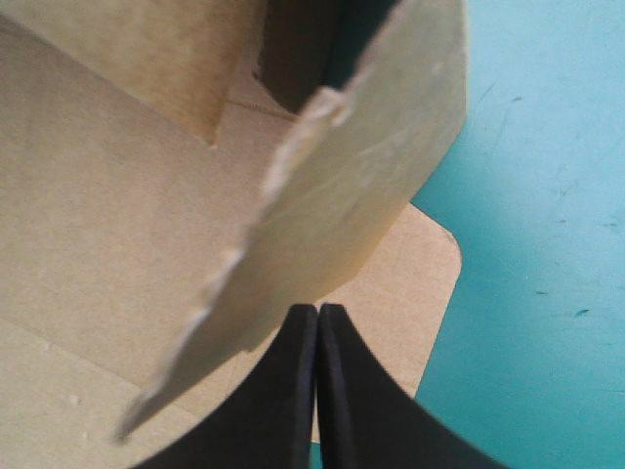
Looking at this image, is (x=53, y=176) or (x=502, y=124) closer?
(x=502, y=124)

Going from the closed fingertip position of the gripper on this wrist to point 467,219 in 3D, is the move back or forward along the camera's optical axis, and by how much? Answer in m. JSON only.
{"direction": "forward", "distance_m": 0.108}

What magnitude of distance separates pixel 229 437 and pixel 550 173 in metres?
0.198

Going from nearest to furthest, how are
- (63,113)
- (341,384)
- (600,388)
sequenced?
(341,384)
(600,388)
(63,113)

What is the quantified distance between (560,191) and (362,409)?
18.1 cm

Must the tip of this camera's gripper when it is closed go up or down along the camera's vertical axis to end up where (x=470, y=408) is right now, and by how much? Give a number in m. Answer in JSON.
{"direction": "down", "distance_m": 0.064}

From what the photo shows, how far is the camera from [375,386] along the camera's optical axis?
0.269 ft

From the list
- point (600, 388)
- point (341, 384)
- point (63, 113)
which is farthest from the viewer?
point (63, 113)

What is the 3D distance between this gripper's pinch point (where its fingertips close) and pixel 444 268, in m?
0.129

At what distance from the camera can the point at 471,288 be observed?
0.233 meters

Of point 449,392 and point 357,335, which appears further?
point 449,392

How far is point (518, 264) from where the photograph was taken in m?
0.226

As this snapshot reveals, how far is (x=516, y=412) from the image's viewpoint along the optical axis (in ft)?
0.762

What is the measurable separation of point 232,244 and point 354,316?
76mm

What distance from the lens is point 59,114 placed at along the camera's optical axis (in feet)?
0.963

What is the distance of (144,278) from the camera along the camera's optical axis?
28.6cm

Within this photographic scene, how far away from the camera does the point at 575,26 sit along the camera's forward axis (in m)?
0.209

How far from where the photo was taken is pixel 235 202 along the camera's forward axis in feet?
0.866

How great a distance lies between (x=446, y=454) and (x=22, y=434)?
0.355 metres

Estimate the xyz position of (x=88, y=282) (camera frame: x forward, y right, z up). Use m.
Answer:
(0.298, -0.137, -0.044)

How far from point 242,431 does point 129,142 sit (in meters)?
0.243

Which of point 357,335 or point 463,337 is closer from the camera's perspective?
point 357,335

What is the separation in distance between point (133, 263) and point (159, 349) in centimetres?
5.3

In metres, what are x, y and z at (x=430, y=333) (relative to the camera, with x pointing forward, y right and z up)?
(0.240, 0.059, -0.060)

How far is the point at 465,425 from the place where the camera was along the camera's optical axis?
240 millimetres

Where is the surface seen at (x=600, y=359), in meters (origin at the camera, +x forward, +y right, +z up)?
(0.220, 0.130, -0.066)

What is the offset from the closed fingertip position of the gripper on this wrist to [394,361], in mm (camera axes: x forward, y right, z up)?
(124, 41, -44)
